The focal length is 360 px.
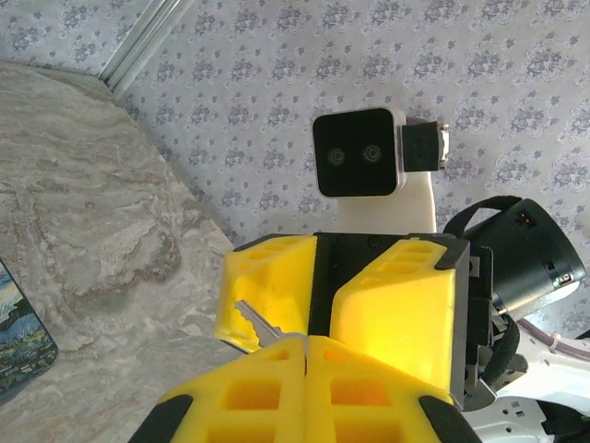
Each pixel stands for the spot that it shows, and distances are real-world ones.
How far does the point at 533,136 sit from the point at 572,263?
0.492 m

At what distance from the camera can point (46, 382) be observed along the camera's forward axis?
35.2 centimetres

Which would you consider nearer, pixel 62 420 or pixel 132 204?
pixel 62 420

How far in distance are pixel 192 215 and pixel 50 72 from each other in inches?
13.38

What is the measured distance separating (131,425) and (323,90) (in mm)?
582

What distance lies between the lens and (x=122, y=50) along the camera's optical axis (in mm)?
720

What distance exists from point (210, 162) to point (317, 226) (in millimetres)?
259

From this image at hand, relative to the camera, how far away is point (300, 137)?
687mm

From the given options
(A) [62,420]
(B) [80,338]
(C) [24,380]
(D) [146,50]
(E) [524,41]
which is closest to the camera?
(C) [24,380]

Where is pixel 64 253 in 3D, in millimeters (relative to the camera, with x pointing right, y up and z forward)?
(-283, -39, 443)

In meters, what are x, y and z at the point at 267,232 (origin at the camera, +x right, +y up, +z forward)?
(-0.052, -0.022, 0.748)

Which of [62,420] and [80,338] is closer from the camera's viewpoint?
[62,420]

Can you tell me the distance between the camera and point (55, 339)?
0.381 metres

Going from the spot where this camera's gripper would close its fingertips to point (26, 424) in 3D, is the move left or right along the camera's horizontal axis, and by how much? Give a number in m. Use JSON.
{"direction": "left", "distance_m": 0.242}

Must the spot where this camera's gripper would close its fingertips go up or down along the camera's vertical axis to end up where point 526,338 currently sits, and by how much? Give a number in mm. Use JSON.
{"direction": "down", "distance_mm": 59}

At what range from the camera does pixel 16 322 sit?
0.294 m

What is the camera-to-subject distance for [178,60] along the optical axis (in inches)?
28.46

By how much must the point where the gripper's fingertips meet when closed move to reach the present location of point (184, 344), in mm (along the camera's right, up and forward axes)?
(-154, -138, 412)

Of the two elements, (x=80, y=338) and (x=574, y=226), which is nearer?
(x=80, y=338)

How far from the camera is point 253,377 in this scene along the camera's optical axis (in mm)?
71

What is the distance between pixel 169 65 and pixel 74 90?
0.618ft

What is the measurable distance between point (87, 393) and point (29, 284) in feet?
0.440

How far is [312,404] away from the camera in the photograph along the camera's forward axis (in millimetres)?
61

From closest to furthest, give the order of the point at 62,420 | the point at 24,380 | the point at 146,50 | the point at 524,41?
the point at 24,380 → the point at 62,420 → the point at 524,41 → the point at 146,50

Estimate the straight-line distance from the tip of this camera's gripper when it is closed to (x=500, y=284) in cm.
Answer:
17.1

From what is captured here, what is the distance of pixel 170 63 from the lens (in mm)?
729

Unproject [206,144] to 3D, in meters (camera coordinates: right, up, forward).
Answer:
(-0.180, 0.159, 0.747)
